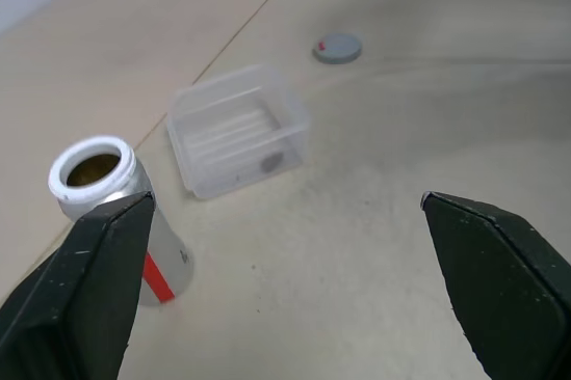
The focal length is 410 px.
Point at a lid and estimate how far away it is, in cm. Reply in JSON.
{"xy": [336, 48], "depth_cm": 40.8}
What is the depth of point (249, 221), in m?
0.294
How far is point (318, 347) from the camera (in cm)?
22.7
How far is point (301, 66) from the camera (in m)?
0.407
